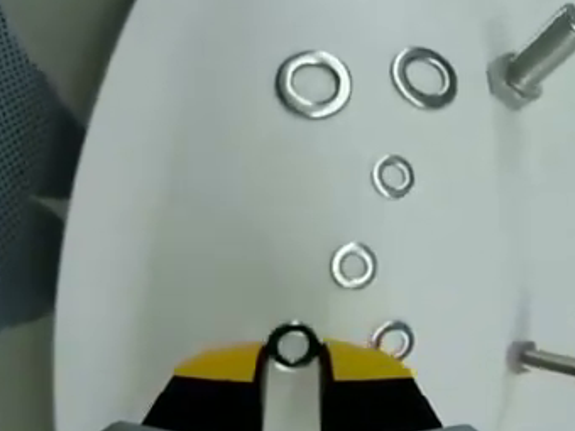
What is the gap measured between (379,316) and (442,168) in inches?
2.85

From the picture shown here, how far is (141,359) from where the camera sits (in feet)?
0.455

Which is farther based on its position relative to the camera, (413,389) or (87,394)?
(87,394)

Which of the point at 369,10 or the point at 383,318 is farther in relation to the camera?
the point at 369,10

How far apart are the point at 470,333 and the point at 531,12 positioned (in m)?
0.209

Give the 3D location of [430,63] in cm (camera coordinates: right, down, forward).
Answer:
(7.4, -7.7, 16.2)

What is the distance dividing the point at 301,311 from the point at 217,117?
0.304 ft

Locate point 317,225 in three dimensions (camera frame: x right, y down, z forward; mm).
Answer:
(12, 4, 149)

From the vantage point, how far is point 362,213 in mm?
150

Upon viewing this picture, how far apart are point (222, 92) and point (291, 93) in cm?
3.2

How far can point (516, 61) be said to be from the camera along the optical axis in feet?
0.465

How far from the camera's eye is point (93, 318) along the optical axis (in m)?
0.141

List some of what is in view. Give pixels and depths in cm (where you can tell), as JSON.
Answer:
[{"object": "small washer", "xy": [295, 347]}, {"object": "large washers", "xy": [313, 83], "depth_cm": 15.9}, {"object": "small bolt", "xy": [560, 364], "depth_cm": 10.8}, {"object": "large bolt", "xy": [540, 54], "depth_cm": 12.4}]

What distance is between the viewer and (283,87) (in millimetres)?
158

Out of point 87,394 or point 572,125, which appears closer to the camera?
point 87,394

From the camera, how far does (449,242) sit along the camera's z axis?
0.148m

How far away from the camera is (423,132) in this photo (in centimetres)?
15.6

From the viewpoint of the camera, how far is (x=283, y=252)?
147 millimetres
